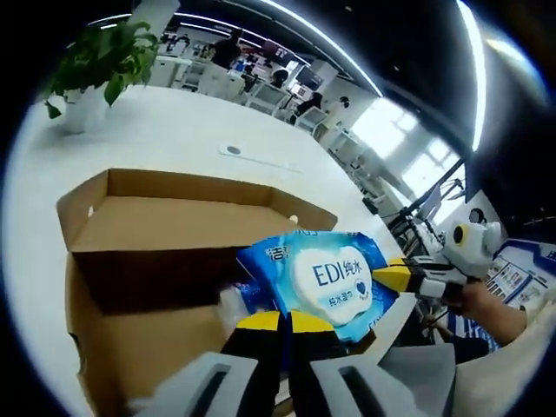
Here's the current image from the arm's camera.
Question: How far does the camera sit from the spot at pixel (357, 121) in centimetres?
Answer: Roughly 424 cm.

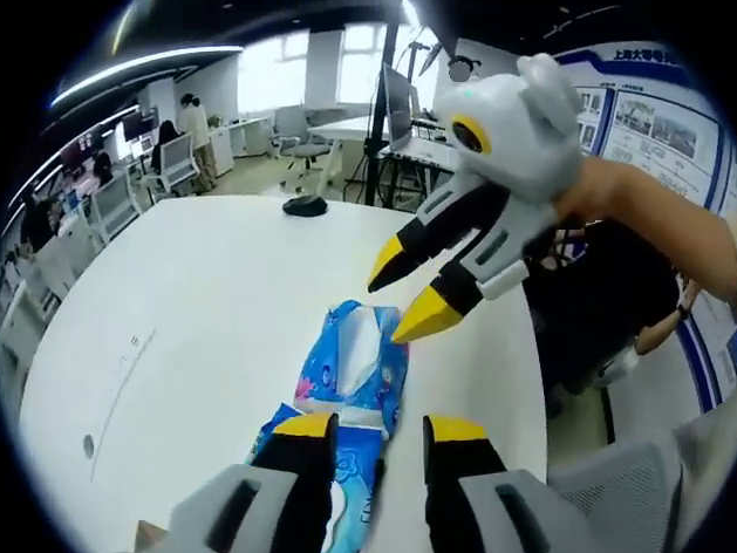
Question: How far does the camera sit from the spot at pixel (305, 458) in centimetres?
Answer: Roughly 6 cm.

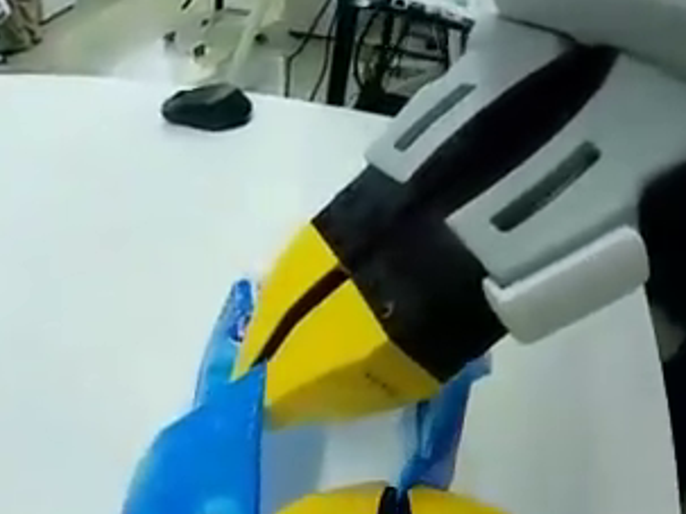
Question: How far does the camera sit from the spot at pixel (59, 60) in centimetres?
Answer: Roughly 229 cm.

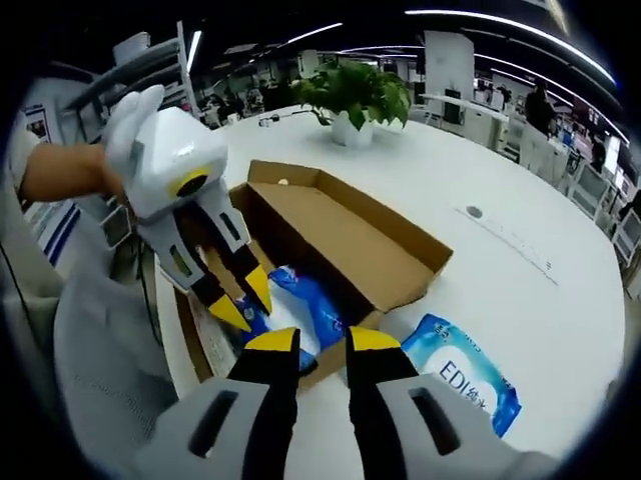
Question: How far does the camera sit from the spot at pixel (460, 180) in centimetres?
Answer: Roughly 45 cm.

